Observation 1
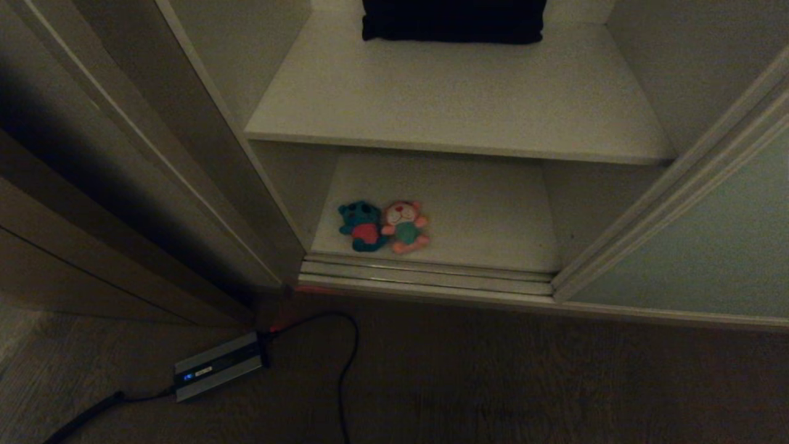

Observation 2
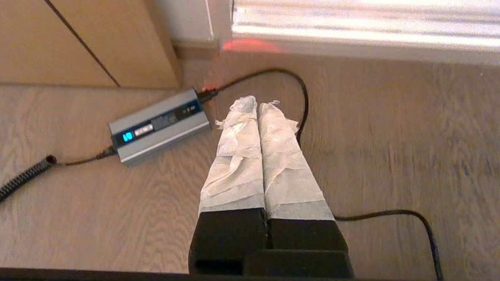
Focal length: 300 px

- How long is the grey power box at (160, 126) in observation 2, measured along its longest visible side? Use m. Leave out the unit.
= 0.222
